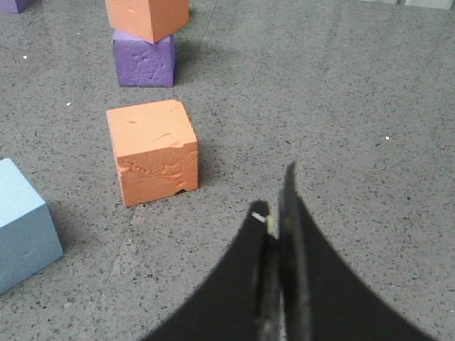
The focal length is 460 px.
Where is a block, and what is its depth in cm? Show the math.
Pixel: (153, 137)
Opposite edges: (146, 104), (165, 197)
Span in the image = sqrt((165 - 146)^2 + (197 - 104)^2) = 95 px
Actual span: about 8.2 cm
Depth = focal length * actual span / span in the image = 460 * 8.2 / 95 = 39.7 cm
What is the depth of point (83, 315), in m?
0.316
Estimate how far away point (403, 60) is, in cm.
61.3
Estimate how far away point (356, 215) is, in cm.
40.1
